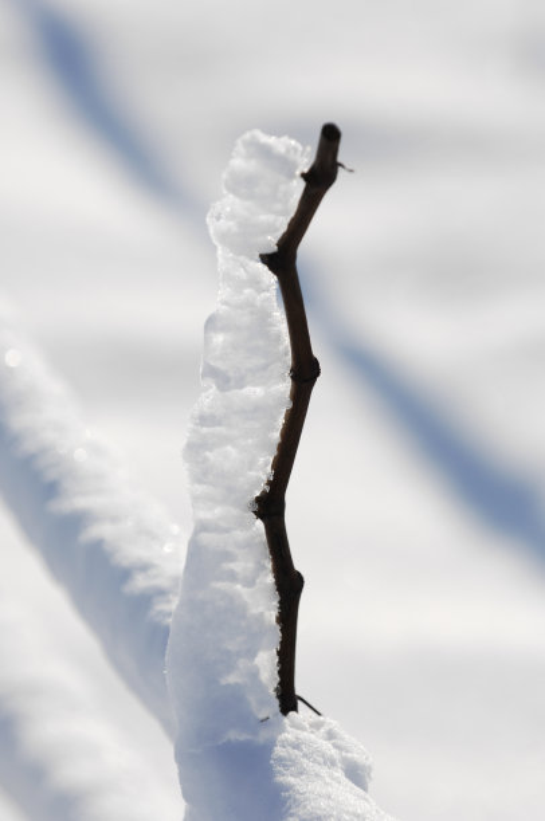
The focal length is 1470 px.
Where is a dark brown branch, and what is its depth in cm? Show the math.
Location: (294, 413)
Endpoints: (282, 711), (326, 124)
Size in pixels = sqrt((326 - 282)^2 + (711 - 124)^2) = 589 px
Physical size: about 22.0 cm
Depth = focal length * physical size / size in pixels = 1470 * 22.0 / 589 = 54.9 cm
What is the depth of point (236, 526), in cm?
58.2
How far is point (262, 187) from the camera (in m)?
0.535
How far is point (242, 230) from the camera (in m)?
0.537
